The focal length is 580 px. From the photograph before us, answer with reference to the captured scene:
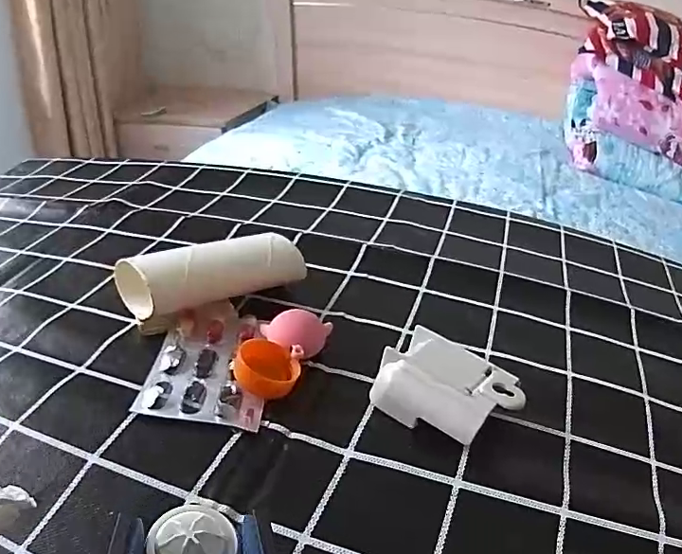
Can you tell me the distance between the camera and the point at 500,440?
25.0 centimetres

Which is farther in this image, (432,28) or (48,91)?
(432,28)

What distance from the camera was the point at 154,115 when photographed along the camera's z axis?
192.4cm

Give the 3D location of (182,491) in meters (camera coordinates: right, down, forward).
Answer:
(-0.060, 0.082, 0.207)

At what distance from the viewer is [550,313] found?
0.354 meters

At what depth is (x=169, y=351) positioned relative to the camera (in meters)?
0.282

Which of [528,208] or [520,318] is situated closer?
[520,318]

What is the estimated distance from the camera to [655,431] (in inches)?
10.40

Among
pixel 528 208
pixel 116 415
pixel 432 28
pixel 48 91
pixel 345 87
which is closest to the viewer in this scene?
pixel 116 415

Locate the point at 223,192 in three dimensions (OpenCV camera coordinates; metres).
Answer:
(-0.099, -0.074, 0.497)

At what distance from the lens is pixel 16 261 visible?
37.6 cm

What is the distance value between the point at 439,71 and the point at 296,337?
184.0cm

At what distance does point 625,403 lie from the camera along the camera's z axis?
0.281m

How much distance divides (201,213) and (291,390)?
23.1 cm

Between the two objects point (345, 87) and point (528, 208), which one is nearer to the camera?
point (528, 208)

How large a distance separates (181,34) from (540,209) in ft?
5.289

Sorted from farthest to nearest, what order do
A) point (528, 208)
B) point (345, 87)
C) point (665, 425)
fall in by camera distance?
point (345, 87)
point (528, 208)
point (665, 425)

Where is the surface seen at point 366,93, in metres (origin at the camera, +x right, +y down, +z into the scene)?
(0.113, -0.664, 2.042)

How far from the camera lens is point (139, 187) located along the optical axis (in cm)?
50.8

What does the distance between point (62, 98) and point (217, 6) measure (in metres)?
0.722

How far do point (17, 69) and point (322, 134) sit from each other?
998 mm

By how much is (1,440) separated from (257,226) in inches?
10.04

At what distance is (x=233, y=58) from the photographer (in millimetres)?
2133
